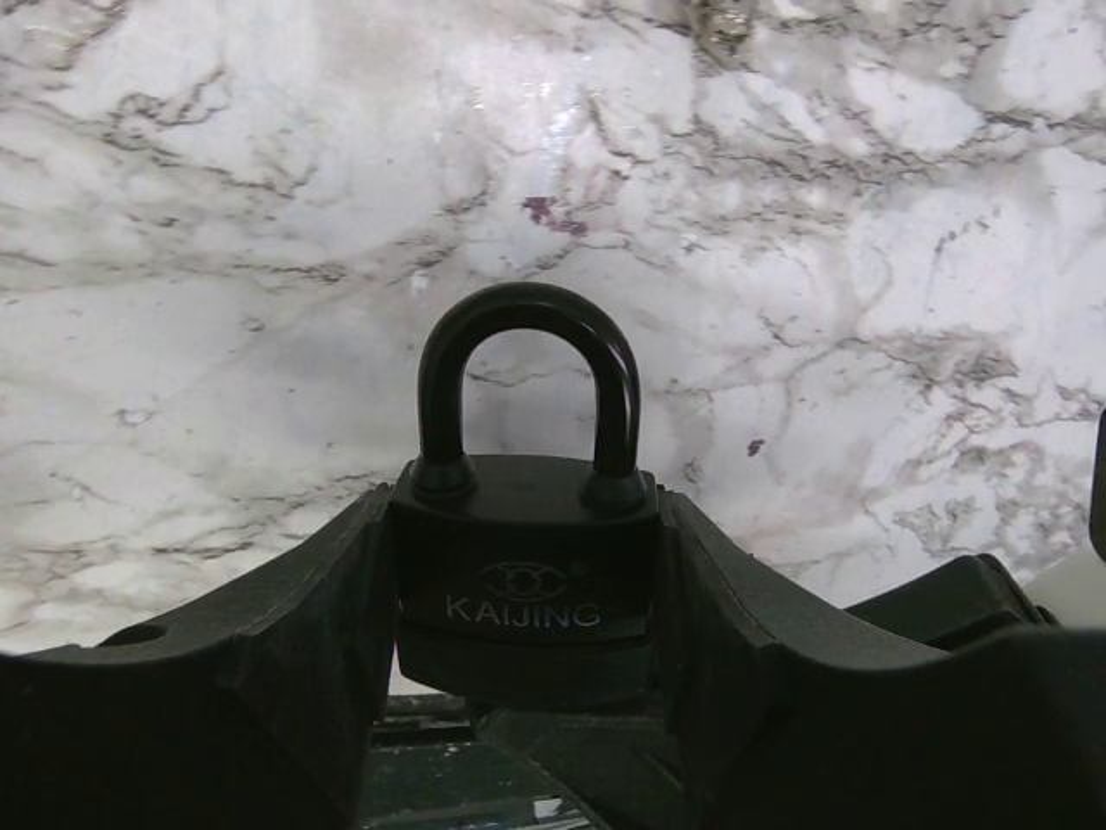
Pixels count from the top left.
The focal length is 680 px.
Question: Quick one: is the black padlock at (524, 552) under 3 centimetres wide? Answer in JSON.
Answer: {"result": false}

